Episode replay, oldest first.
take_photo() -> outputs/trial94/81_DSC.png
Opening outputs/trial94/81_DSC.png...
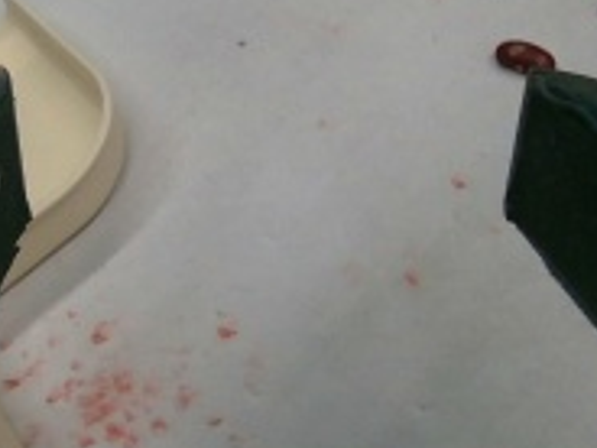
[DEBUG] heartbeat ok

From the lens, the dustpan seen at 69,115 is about 8.4 inches away.
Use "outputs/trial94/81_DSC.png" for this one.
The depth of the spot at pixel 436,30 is 8.2 inches.
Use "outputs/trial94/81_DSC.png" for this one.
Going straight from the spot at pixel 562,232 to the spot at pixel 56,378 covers 4.9 inches.
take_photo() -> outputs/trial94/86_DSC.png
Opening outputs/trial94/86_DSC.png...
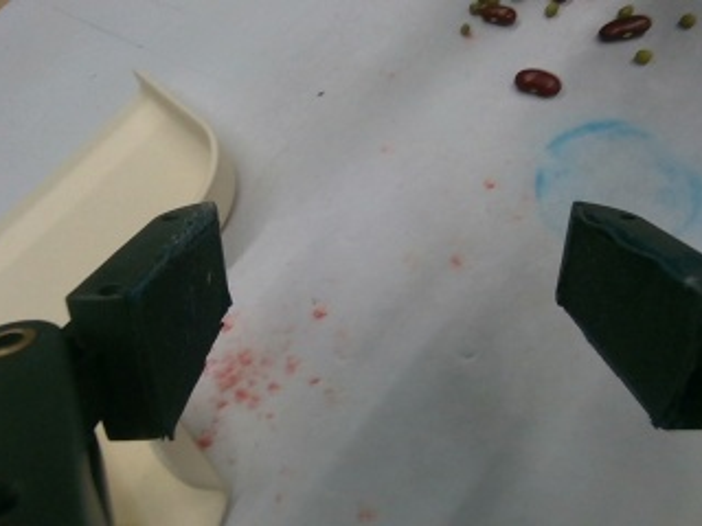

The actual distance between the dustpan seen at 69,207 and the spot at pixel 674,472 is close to 9.1 inches.
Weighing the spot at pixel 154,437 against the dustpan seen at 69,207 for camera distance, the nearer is the spot at pixel 154,437.
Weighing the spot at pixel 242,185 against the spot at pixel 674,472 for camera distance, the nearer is the spot at pixel 674,472.
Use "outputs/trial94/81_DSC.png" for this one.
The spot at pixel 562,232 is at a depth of 3.8 inches.
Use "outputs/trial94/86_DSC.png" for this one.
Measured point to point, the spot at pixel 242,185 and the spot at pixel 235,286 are 1.7 inches apart.
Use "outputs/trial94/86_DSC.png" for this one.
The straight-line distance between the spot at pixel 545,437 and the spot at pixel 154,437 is 3.5 inches.
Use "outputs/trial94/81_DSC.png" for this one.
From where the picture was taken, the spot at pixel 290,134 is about 7.8 inches away.
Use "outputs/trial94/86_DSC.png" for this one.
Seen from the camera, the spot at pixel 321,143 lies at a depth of 7.2 inches.
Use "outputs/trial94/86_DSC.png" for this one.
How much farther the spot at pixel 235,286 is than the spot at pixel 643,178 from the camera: 1.0 inches.
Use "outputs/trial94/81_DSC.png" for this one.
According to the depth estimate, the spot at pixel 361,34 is 8.4 inches from the camera.
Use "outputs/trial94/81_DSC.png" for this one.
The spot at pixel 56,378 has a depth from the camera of 6.7 inches.
